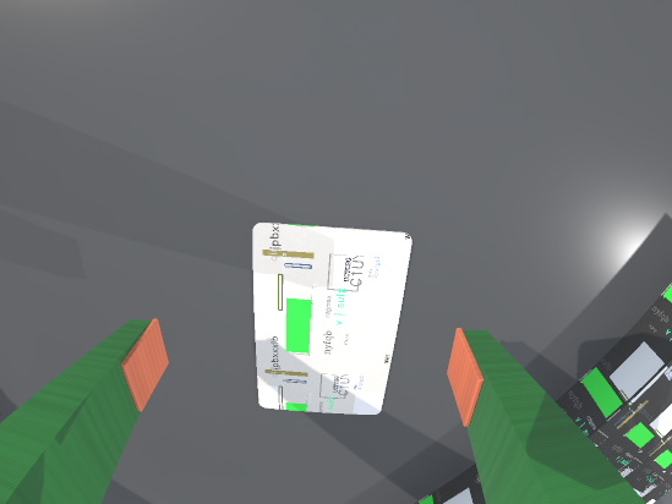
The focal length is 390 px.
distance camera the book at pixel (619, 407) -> 13.1 cm
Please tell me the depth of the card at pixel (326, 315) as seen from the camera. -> 14.3 cm
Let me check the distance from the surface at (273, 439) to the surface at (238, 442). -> 1.9 cm
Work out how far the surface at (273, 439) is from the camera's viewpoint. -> 17.3 cm
